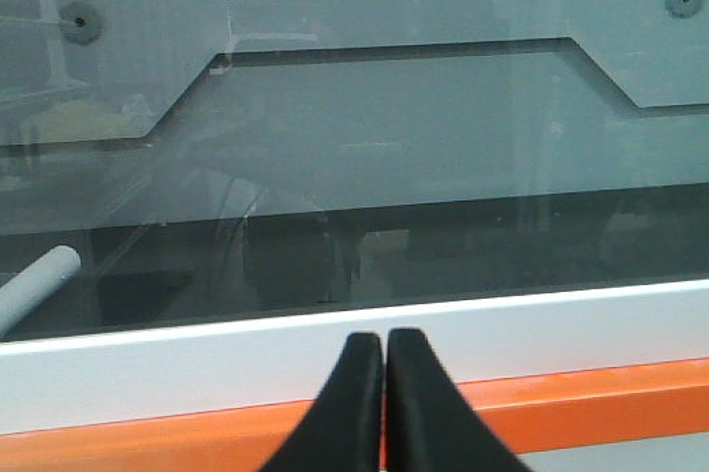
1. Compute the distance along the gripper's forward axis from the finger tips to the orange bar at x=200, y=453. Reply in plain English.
For the fingertips to be even with the orange bar at x=200, y=453, the arm must advance 108 mm.
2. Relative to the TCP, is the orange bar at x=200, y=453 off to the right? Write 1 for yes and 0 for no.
0
